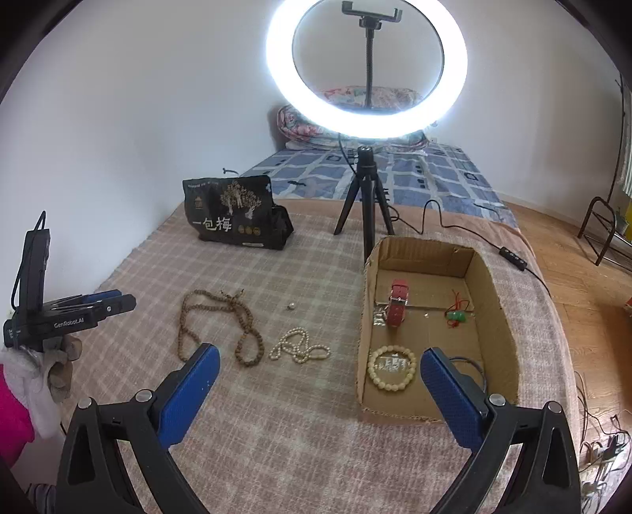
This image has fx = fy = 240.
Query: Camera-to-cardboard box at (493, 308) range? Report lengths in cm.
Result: 25.3 cm
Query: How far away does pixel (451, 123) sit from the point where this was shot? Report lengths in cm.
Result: 114.8 cm
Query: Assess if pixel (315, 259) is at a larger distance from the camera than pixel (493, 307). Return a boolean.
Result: true
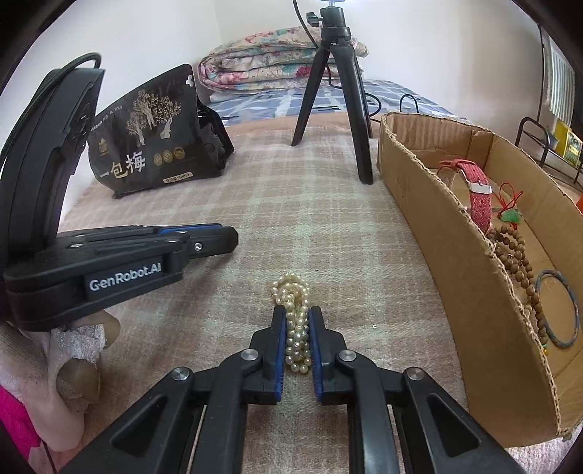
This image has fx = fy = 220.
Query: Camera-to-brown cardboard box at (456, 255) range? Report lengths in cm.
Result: 8.7 cm
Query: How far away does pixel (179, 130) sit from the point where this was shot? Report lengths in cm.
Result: 20.6 cm
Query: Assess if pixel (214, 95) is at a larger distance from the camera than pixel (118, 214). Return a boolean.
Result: true
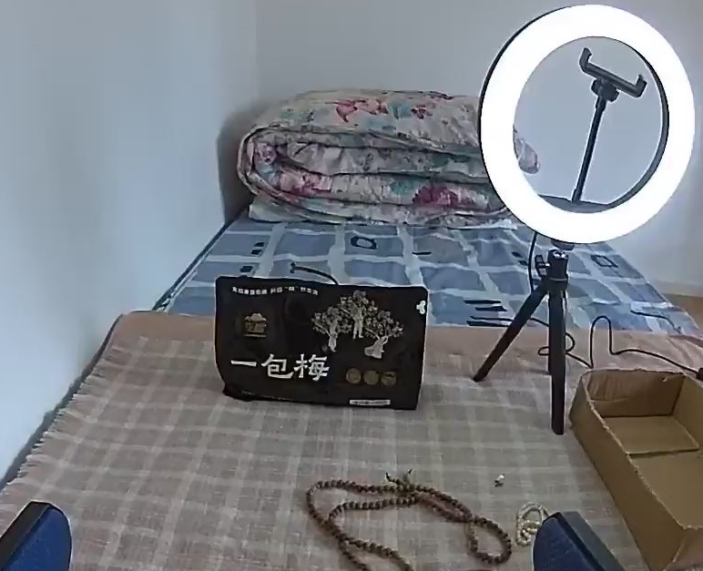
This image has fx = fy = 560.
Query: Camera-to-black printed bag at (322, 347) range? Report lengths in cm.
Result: 62.4 cm
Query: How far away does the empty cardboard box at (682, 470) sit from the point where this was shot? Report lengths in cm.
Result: 52.6 cm
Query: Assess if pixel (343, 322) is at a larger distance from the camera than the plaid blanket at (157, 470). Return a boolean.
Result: true
